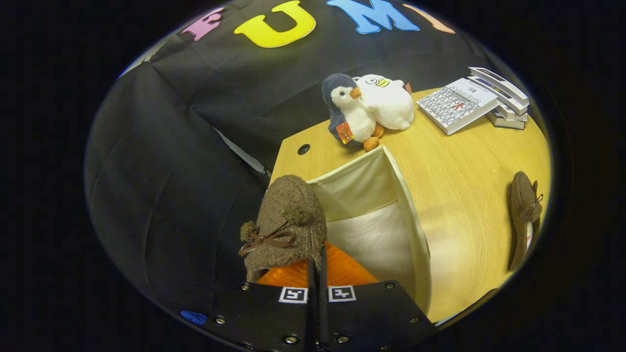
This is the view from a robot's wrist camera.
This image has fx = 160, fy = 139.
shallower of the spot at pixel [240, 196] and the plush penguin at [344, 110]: The plush penguin at [344, 110].
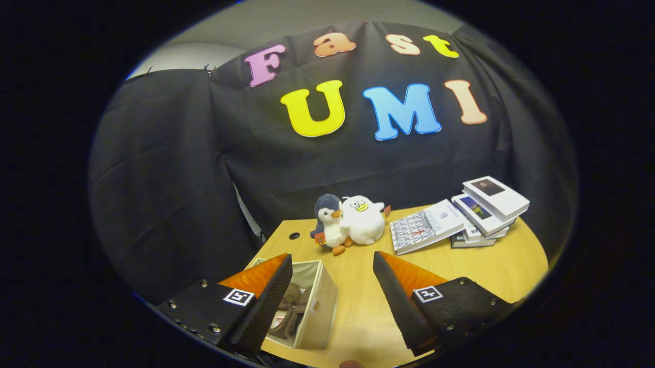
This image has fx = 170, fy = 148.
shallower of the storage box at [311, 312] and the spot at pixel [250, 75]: The storage box at [311, 312].
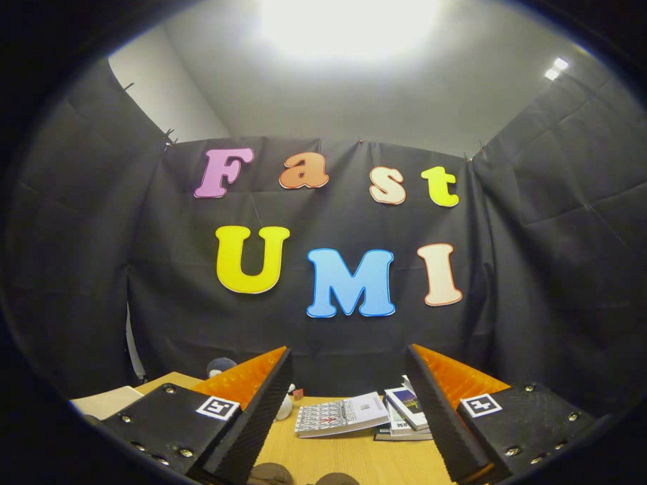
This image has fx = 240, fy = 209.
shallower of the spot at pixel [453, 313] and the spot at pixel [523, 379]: The spot at pixel [523, 379].
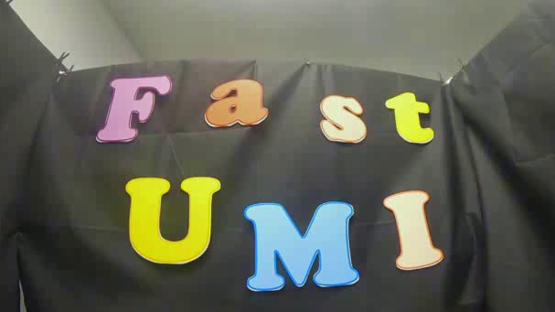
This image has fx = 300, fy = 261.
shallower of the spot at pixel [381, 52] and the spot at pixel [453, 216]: The spot at pixel [453, 216].
